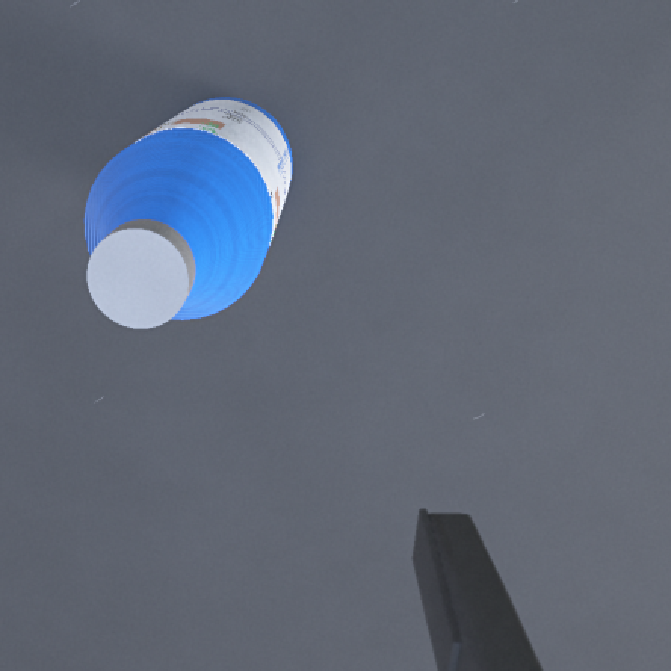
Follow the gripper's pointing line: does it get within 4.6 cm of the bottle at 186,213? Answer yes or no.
yes
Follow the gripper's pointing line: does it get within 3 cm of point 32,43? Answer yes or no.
no
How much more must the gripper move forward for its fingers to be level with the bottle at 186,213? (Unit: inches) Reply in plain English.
Along the tool axis, the bottle at 186,213 sits beyond the tool tip by 6.4 in.
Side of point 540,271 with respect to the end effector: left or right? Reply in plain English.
With respect to the fingers, point 540,271 is located on the right.
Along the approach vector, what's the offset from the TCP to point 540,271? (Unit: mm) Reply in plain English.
Ignoring sideways offset, point 540,271 is ahead of the fingertips along the tool axis by 304 mm.
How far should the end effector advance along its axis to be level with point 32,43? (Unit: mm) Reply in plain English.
Measured along the approach axis, the fingertips are short of point 32,43 by 357 mm.
